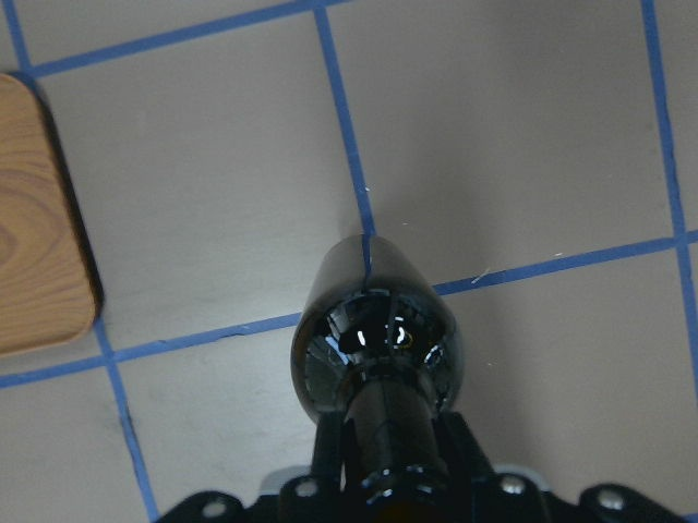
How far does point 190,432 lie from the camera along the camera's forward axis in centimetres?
43.8

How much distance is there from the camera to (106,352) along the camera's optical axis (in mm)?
431

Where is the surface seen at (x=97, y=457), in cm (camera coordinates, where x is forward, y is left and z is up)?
(44.4, 22.6, -17.4)

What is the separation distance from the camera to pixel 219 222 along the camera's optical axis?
0.414m

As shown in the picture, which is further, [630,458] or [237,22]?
[630,458]

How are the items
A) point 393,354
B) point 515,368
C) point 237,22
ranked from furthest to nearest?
1. point 515,368
2. point 237,22
3. point 393,354

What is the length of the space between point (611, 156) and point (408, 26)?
0.188m

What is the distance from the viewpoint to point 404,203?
16.00 inches

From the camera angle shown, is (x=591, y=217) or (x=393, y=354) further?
(x=591, y=217)

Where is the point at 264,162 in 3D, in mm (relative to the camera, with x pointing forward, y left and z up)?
(407, 72, 79)

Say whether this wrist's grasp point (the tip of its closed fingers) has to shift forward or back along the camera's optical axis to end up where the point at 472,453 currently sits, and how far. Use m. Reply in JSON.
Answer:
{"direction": "back", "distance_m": 0.029}

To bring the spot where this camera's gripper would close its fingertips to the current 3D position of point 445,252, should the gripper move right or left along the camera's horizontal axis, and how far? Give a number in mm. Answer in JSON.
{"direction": "right", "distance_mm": 63}

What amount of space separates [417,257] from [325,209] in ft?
0.276

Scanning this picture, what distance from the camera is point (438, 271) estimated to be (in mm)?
412

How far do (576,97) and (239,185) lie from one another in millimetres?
274

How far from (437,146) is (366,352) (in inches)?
10.12

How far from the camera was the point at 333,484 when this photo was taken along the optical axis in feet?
0.386

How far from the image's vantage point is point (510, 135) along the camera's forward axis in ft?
1.301

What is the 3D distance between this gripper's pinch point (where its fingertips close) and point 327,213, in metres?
0.270

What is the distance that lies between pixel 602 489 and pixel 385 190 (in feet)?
1.041

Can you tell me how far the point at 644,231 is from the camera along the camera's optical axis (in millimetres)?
402

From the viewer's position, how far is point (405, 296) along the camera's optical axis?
0.646 feet

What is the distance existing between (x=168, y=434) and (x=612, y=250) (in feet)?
1.324

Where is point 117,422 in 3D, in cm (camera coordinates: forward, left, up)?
(43.9, 20.6, -14.1)

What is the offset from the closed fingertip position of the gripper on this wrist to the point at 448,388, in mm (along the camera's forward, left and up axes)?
(33, -25, 9)

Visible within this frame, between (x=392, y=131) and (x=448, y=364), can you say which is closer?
(x=448, y=364)

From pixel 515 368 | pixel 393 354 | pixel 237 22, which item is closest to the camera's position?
pixel 393 354
